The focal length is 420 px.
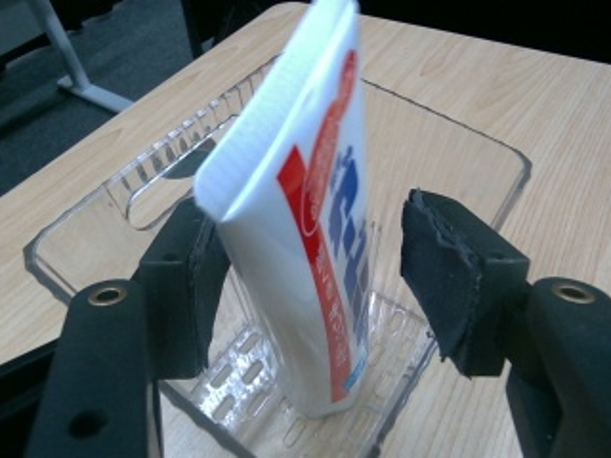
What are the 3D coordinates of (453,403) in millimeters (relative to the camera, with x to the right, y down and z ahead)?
(63, 75, 180)

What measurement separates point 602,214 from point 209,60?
33.0 cm

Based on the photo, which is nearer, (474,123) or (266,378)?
(266,378)

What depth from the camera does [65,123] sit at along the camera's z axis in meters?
1.356

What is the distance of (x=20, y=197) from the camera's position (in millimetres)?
275

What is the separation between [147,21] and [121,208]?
2.070 meters

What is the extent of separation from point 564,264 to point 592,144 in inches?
4.38

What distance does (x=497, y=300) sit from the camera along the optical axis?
79 millimetres

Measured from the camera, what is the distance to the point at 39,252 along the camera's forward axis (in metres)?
0.096

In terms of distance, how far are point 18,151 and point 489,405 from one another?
1.512 metres

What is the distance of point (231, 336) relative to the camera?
20.2 centimetres

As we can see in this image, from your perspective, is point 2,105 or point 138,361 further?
point 2,105

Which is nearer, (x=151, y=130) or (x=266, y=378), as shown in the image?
(x=266, y=378)

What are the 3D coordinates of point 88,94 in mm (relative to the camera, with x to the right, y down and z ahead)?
(-756, -469, 1402)

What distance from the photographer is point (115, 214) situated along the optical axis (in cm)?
11.5

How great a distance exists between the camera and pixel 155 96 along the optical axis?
0.346 metres

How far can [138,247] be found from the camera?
4.96 inches
